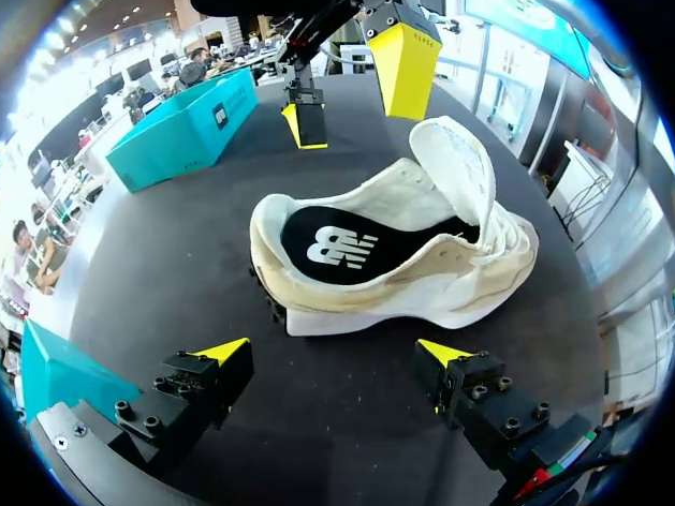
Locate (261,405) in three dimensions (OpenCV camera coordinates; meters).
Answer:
(-0.069, 0.139, 0.164)

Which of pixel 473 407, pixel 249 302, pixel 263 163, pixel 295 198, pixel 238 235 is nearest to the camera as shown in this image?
pixel 473 407

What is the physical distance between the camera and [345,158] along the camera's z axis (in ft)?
1.143

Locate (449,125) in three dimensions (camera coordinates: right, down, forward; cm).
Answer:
(5.9, -6.7, 9.6)

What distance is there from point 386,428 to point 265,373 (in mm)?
121

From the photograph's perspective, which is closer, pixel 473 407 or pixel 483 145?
pixel 473 407

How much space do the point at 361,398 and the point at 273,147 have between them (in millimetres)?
423

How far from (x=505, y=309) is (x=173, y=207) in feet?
1.709

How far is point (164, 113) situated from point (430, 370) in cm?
87.4

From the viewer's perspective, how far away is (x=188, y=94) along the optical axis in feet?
1.596

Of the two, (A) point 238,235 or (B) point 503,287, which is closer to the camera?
(B) point 503,287

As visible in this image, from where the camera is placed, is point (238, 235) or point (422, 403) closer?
point (422, 403)

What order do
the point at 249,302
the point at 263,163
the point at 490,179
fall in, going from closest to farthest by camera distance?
the point at 490,179, the point at 249,302, the point at 263,163

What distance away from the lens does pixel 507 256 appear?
0.482ft

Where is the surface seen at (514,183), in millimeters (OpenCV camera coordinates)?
(321, -127, 305)

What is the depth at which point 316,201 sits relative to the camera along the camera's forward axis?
166 mm

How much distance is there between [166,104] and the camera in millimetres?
461

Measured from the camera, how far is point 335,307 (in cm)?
14.5

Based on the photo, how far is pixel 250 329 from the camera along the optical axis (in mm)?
206

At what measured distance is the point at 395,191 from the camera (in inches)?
6.48

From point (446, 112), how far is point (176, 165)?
66.9 centimetres

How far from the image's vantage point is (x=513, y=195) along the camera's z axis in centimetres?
28.9

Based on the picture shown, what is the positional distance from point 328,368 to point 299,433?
0.069 metres
